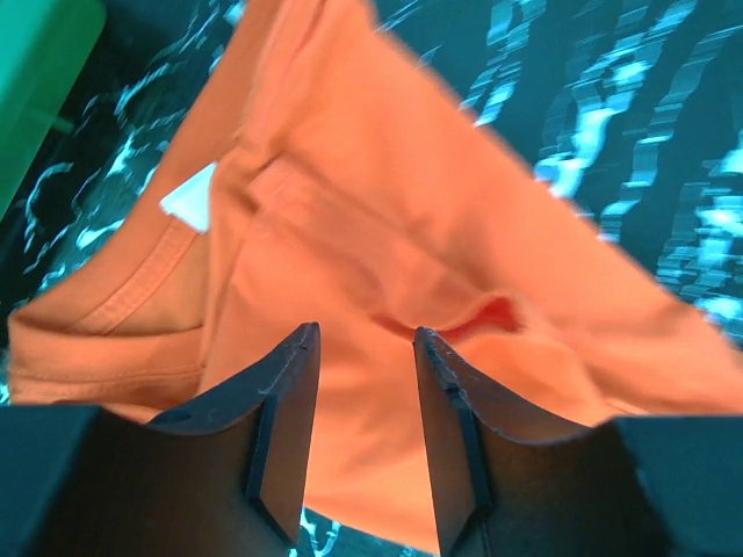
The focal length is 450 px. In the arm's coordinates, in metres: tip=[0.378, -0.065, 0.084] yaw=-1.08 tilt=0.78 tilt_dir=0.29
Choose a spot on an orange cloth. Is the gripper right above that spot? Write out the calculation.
Orange cloth: pixel (375, 217)
Going straight down, the gripper lands at: (344, 313)
Offset right in the picture ~ 0.015 m
Offset up in the picture ~ 0.042 m
Picture right, in the arm's axes = (cos(yaw), sin(yaw)) = (cos(-1.08), sin(-1.08)) = (0.471, -0.882)
Picture up, in the arm's axes = (-sin(yaw), cos(yaw)) = (0.882, 0.471)
Move = offset right * picture right + offset up * picture up = 0.015 * (0.471, -0.882) + 0.042 * (0.882, 0.471) = (0.044, 0.007) m
Goal = tip + move = (0.378, -0.065) + (0.044, 0.007) = (0.422, -0.058) m
Length of the move = sqrt(0.044**2 + 0.007**2) = 0.045 m
Lined up (within 0.02 m)? 0.045 >= 0.02, so no
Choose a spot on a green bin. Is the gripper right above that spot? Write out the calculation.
Green bin: pixel (48, 35)
Going straight down, the gripper lands at: (344, 313)
Offset right in the picture ~ -0.095 m
Offset up in the picture ~ 0.092 m
Picture right, in the arm's axes = (cos(yaw), sin(yaw)) = (cos(-1.08), sin(-1.08)) = (0.471, -0.882)
Picture up, in the arm's axes = (-sin(yaw), cos(yaw)) = (0.882, 0.471)
Move = offset right * picture right + offset up * picture up = -0.095 * (0.471, -0.882) + 0.092 * (0.882, 0.471) = (0.036, 0.127) m
Goal = tip + move = (0.378, -0.065) + (0.036, 0.127) = (0.414, 0.062) m
Length of the move = sqrt(0.036**2 + 0.127**2) = 0.132 m
Lined up (within 0.02 m)? 0.132 >= 0.02, so no
